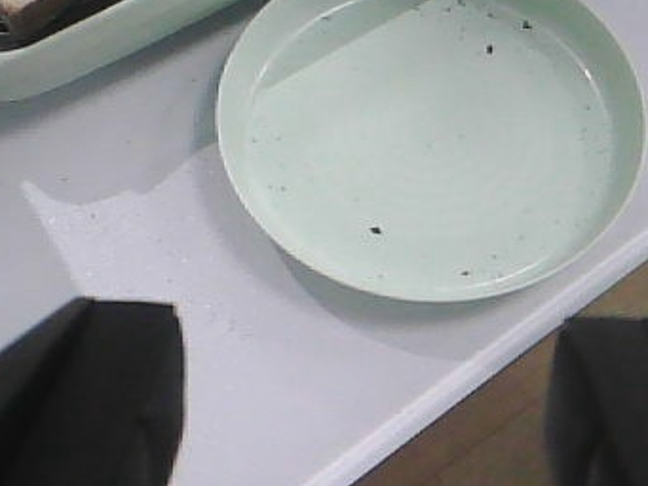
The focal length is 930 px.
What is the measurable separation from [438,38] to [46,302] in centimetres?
20.8

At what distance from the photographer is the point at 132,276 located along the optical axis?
0.389m

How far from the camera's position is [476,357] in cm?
36.7

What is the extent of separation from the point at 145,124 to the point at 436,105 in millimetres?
131

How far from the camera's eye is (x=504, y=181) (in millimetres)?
393

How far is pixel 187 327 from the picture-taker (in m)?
0.378

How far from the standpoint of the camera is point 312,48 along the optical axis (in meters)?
0.430

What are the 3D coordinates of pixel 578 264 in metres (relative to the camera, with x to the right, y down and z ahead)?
(0.104, 0.009, 0.379)

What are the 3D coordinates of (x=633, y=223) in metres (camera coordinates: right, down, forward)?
(0.130, -0.008, 0.387)

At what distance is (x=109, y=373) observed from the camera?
10.2cm

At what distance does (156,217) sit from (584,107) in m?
0.194

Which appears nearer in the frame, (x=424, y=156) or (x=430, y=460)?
(x=424, y=156)

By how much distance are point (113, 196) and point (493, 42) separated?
18.7 cm

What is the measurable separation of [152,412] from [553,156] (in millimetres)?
324

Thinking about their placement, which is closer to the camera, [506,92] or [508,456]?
[506,92]

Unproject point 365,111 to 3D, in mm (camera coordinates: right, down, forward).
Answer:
(19, -59, 414)

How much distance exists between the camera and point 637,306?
3.897 ft

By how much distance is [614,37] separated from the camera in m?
0.406

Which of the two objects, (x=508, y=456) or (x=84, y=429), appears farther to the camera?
(x=508, y=456)

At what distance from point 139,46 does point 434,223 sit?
0.150 metres

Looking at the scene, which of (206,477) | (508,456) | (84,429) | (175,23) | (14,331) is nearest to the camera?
(84,429)

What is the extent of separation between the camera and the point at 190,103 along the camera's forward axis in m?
0.426

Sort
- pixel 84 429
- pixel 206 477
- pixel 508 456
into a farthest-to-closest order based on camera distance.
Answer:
pixel 508 456 > pixel 206 477 > pixel 84 429
